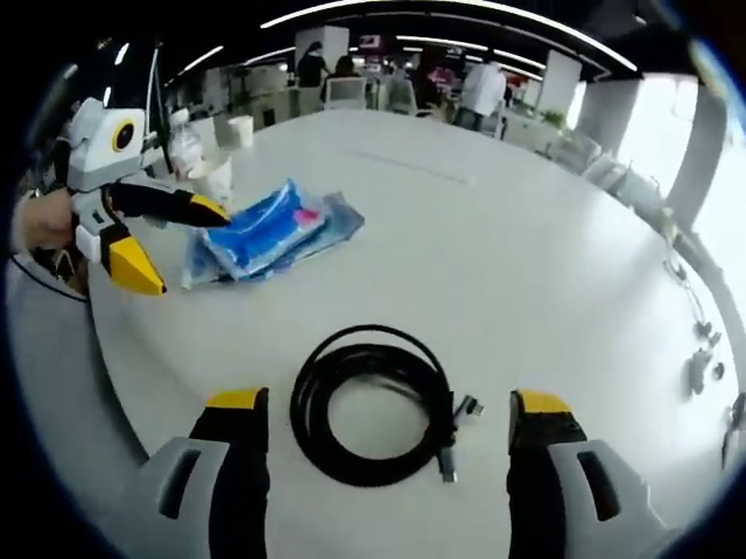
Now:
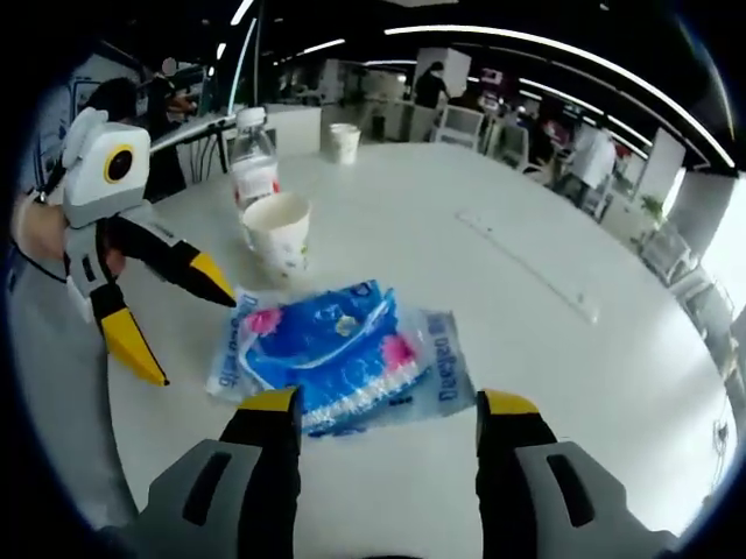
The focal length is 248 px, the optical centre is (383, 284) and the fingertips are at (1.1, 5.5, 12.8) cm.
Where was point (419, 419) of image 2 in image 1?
[328, 246]
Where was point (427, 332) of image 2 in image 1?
[324, 203]
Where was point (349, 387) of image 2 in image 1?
[275, 240]
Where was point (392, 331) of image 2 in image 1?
[299, 207]
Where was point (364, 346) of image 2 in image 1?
[281, 217]
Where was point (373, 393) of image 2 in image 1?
[292, 241]
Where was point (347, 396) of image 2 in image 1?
[275, 247]
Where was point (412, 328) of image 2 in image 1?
[313, 206]
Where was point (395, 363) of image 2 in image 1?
[304, 222]
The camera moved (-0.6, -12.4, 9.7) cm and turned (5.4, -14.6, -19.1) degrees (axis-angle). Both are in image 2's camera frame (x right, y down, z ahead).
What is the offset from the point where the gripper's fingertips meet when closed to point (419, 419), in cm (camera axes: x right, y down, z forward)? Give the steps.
Match in image 1: (328, 246)
Lens distortion: too large to triangulate
Depth by eye ≈ 16.6 cm
Right of the camera ≈ 2.7 cm
Down from the camera ≈ 10.3 cm
Offset = (right, down, depth) − fingertips = (2.7, 10.3, 16.6) − (1.1, 5.5, 12.8) = (1.6, 4.8, 3.8) cm
Between the fingers? no
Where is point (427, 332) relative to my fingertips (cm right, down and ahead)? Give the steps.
Match in image 1: (324, 203)
Lens distortion: too large to triangulate
Depth by eye ≈ 22.1 cm
Right of the camera = (x − centre x) × depth ÷ focal length = (427 − 383) × 22.1 ÷ 248 = 3.9 cm
Down from the camera = (y − centre y) × depth ÷ focal length = (332 − 284) × 22.1 ÷ 248 = 4.3 cm
Offset = (right, down, depth) − fingertips = (3.9, 4.3, 22.1) − (1.1, 5.5, 12.8) = (2.8, -1.2, 9.3) cm
Between the fingers? no
